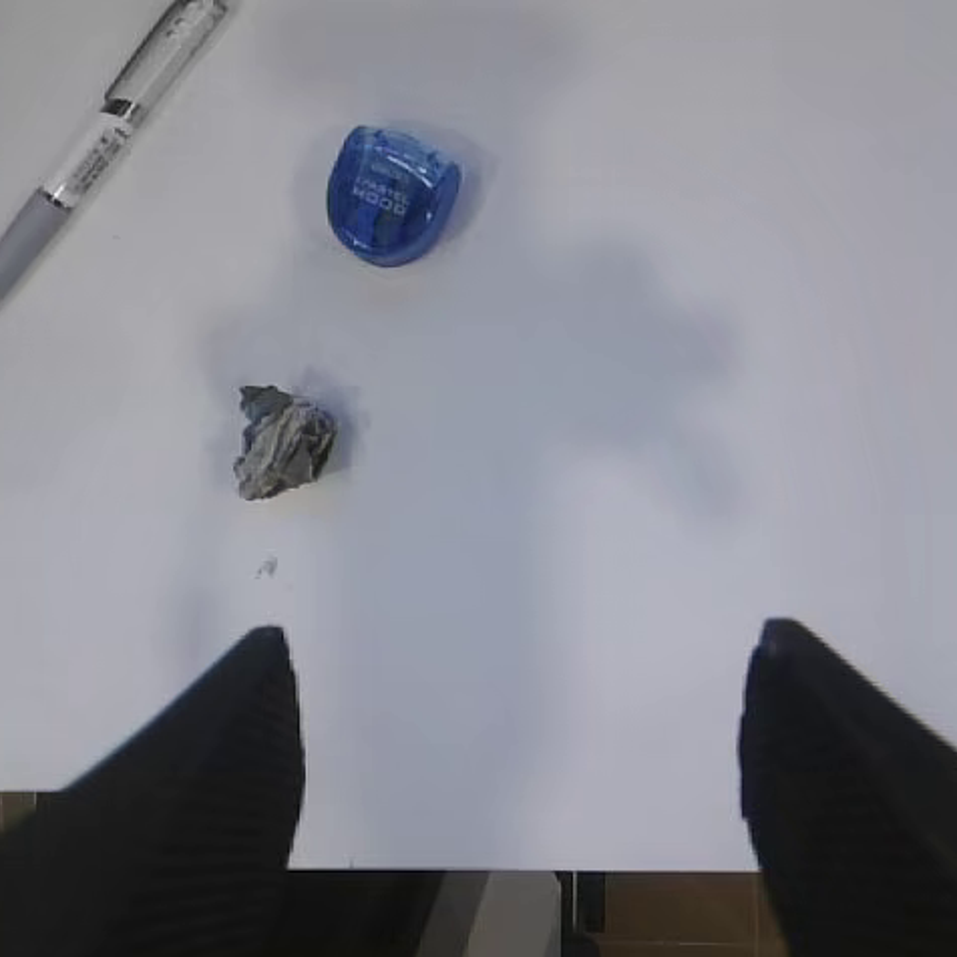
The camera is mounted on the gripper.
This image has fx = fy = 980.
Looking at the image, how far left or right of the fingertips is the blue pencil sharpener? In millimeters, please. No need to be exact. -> 33 millimeters to the left
